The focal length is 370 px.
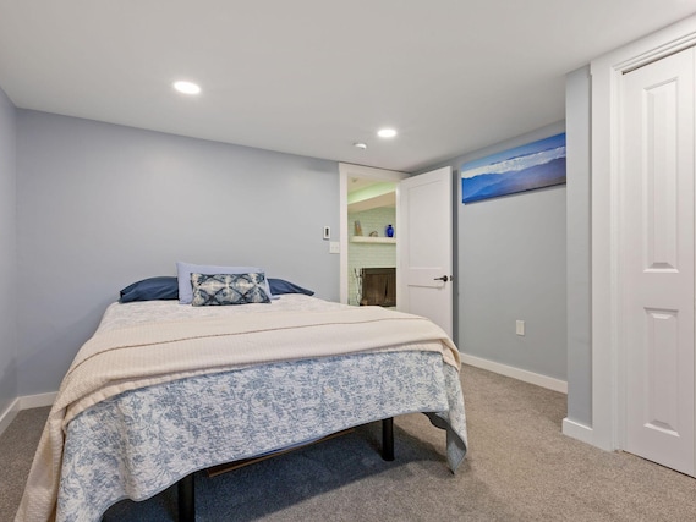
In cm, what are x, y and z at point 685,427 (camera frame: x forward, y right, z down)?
(167, 157, 78)

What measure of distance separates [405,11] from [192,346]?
5.40 ft

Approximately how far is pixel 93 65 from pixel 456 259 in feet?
10.6

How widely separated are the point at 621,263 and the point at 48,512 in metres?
2.56

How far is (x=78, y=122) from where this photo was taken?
285cm

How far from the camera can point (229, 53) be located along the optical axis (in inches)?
77.1

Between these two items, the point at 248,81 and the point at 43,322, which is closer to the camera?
the point at 248,81

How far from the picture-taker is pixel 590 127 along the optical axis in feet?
6.56

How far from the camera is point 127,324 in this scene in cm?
175

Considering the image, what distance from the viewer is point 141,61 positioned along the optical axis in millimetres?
2037

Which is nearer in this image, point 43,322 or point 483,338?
point 43,322

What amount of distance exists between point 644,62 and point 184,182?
324cm

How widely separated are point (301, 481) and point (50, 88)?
2.74 metres

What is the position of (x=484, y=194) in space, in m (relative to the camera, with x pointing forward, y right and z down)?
(3.45, 1.30, -0.62)

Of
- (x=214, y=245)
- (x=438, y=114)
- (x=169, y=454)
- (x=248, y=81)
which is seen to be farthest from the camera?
(x=214, y=245)

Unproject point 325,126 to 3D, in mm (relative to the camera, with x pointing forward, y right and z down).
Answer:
(2965, -173, -1078)

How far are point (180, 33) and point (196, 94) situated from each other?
656 mm

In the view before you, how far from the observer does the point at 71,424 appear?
3.67 feet

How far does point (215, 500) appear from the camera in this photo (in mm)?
1579

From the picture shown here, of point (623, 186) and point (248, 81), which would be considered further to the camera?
point (248, 81)

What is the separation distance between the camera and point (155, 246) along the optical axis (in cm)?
310

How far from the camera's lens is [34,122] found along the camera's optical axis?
8.92 feet

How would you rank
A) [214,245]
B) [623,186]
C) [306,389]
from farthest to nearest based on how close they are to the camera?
[214,245], [623,186], [306,389]
